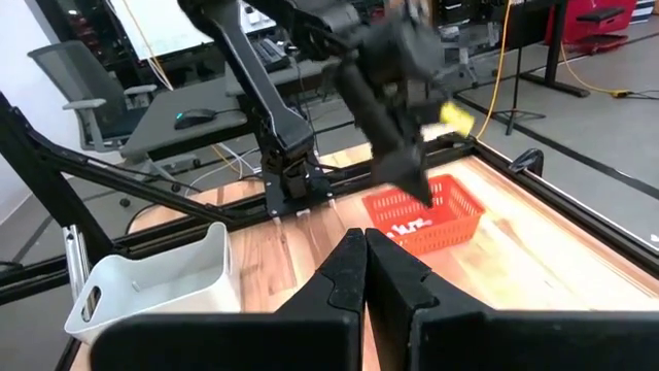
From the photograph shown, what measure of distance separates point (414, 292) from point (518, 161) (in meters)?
0.609

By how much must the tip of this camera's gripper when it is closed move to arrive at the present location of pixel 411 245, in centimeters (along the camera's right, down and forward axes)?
(9.6, 6.7, 36.2)

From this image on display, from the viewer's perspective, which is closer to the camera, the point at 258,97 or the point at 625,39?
the point at 258,97

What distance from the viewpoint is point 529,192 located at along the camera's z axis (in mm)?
552

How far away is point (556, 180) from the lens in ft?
6.066

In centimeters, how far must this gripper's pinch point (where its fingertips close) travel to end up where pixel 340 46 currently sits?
30.6

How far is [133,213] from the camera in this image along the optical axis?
234.5cm

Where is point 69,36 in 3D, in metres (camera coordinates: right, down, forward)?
(-2.291, -1.275, 2.833)

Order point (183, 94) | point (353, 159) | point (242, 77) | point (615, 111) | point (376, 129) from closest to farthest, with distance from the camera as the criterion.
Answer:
point (376, 129) → point (242, 77) → point (353, 159) → point (183, 94) → point (615, 111)

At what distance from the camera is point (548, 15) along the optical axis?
327.1cm

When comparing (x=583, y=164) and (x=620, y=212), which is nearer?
(x=620, y=212)

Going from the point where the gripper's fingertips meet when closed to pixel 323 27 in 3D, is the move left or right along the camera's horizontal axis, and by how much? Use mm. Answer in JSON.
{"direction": "left", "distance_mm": 24}

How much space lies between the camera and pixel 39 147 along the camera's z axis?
470 millimetres

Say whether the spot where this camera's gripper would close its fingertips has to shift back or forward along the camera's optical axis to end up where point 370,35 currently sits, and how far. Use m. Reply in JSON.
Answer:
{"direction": "forward", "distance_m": 0.249}

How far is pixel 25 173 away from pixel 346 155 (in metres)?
0.566

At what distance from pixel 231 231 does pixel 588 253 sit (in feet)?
1.830

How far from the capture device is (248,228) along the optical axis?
2.034 feet

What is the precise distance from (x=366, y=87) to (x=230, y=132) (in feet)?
2.229

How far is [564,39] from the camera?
3.336 meters

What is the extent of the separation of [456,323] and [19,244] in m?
3.294

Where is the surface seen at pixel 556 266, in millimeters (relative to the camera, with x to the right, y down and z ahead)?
(284, 104, 425)

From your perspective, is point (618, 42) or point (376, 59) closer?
point (376, 59)

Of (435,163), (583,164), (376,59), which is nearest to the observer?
(376,59)

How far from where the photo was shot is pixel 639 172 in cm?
178.0

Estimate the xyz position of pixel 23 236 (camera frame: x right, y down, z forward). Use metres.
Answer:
(-2.330, 0.382, 2.456)

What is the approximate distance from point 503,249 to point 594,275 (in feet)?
0.343

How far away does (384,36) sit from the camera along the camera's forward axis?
0.339 meters
